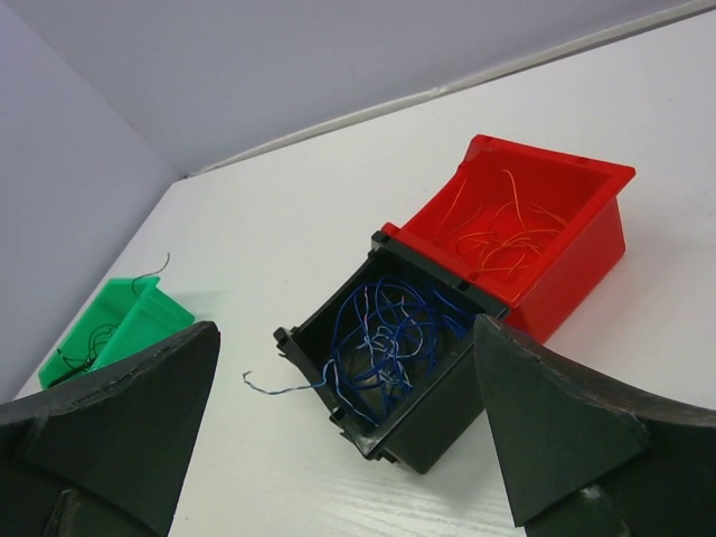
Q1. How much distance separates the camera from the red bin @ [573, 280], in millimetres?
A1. 296

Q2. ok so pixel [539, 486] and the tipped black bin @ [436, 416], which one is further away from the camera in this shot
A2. tipped black bin @ [436, 416]

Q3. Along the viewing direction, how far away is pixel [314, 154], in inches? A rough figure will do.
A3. 27

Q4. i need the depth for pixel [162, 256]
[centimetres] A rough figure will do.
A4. 74

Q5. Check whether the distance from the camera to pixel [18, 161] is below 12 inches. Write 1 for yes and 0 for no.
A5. 0

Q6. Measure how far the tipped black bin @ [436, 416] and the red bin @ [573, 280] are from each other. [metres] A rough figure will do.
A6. 0.13

